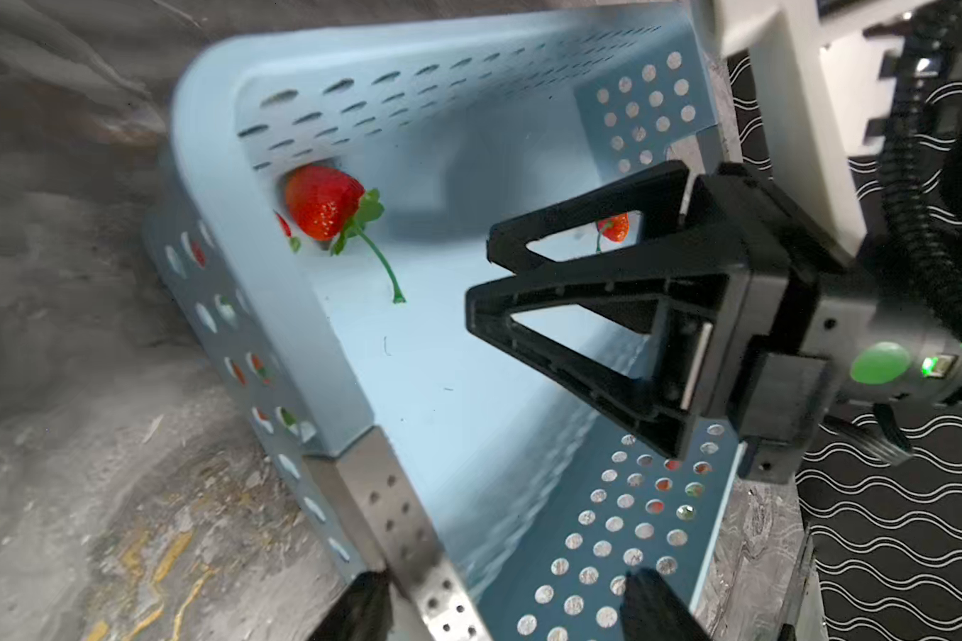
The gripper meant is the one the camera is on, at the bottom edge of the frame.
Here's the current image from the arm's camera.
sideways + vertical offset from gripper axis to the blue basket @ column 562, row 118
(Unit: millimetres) For the TCP to aim directly at the blue basket, the required in-plane correction is 32 mm to the right and 65 mm up.
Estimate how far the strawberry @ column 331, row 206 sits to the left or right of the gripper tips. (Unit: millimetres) To line the gripper up with the strawberry @ column 331, row 206, it needs to move 63 mm to the left.
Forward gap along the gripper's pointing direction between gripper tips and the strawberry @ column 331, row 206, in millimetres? The axial distance from the jaws to the strawberry @ column 331, row 206 is 104 mm.
